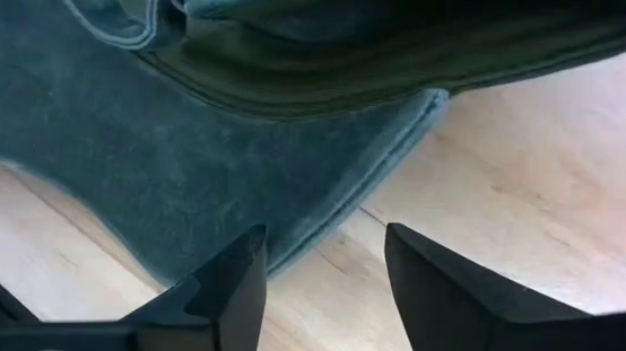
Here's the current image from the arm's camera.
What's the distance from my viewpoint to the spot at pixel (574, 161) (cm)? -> It's about 10.7 cm away.
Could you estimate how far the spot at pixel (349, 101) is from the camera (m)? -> Close to 0.116 m.
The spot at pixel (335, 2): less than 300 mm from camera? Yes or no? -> yes
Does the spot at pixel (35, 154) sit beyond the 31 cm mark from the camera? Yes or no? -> no
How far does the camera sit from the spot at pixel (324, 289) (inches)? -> It's about 5.3 in away.
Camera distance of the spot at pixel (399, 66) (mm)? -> It's roughly 109 mm from the lens.
